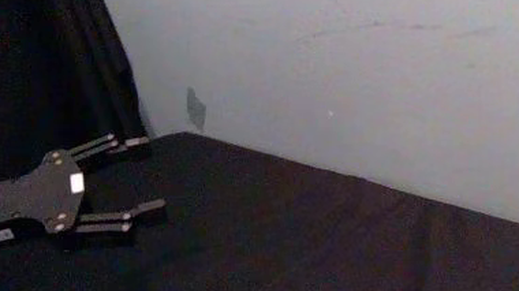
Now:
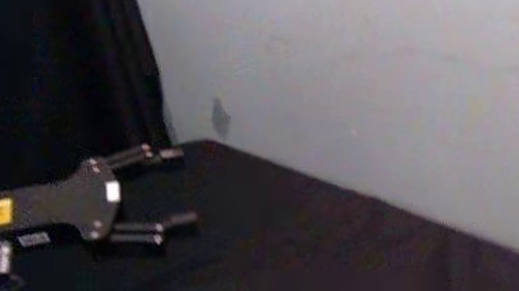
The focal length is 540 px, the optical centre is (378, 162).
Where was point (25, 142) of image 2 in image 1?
out of view
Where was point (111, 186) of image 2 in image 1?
[75, 178]
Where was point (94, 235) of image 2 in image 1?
[59, 228]
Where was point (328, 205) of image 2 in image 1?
[307, 187]
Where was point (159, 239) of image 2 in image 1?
[126, 228]
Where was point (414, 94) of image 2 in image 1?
[384, 67]
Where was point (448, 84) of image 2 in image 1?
[417, 52]
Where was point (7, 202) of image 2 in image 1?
out of view
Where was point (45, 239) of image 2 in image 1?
[9, 236]
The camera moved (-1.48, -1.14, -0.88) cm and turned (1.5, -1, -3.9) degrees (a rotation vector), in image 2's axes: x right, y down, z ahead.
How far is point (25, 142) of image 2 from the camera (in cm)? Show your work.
Same point in image 1: out of view, so can't triangulate
Estimated depth ~ 88.8 cm
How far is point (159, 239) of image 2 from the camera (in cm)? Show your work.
Same point in image 1: (126, 228)
Lens distortion: small
With the camera's turn undone = (126, 228) rotated by (-1.5, 1, 3.9) degrees = (132, 225)
Shift in x = 132 - 159 = -27 px
Pixels from centre = 132 - 378 = -246 px
Depth = (focal length * move right - pixels from centre * move ahead) / shift = (540 * (-1.48) - (-246) * (-0.88)) / (-27) = (-799.2 - 216.48) / (-27) = -1015.68 / (-27) = 37.6 cm
